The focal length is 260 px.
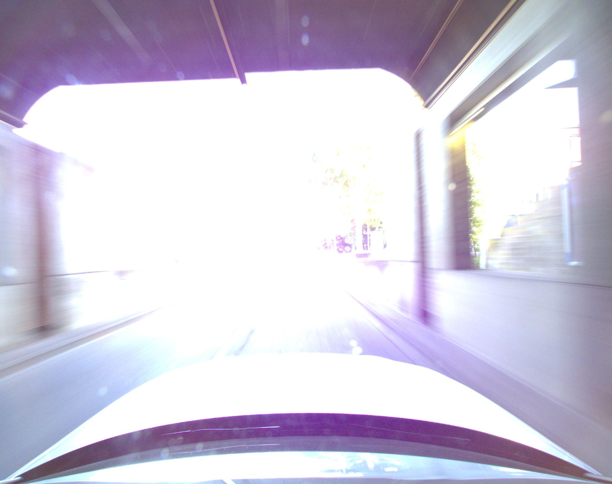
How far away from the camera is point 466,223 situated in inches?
172

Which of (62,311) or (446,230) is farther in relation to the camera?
(62,311)

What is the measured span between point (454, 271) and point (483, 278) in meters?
0.65

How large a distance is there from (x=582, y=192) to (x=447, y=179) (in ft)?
7.28

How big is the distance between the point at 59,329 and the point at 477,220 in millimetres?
8180

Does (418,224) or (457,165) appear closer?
(457,165)

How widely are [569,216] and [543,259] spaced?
0.44 meters

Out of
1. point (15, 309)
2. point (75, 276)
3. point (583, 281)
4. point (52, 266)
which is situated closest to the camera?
point (583, 281)

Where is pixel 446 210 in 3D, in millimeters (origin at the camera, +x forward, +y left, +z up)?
(4354, -2247, 487)

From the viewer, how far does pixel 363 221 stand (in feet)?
79.7

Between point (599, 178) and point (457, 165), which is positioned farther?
point (457, 165)

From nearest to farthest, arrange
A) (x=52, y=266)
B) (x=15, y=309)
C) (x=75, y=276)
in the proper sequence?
1. (x=15, y=309)
2. (x=52, y=266)
3. (x=75, y=276)

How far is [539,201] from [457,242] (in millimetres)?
1800

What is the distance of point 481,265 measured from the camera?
14.2 ft

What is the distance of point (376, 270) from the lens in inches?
314

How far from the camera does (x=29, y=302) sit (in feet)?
15.1

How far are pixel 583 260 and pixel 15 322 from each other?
762 cm

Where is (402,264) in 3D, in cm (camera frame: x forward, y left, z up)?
(600, -215, -51)

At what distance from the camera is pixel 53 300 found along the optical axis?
5.14m

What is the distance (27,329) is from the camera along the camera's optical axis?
4.53m

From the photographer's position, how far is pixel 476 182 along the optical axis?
14.4 feet

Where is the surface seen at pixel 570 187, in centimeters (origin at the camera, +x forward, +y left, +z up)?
(232, -221, 44)

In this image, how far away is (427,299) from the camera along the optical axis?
5.09 m
